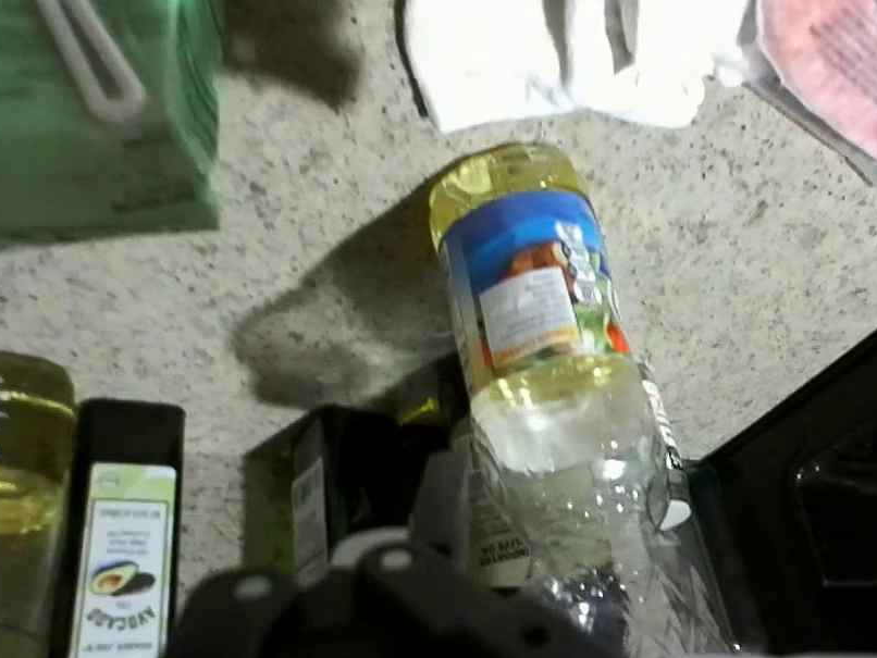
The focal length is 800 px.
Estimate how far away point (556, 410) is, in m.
0.313
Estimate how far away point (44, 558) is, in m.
0.380
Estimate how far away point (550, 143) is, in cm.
36.2
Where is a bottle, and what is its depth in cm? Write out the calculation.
Pixel: (541, 431)
Edge pixels: (473, 426), (640, 377)
Apparent span = √((640 − 473)² + (426 − 377)²) = 174 px
True span ≈ 7.1 cm
Depth = focal length × true span ÷ apparent span = 800 × 7.1 ÷ 174 = 32.6 cm
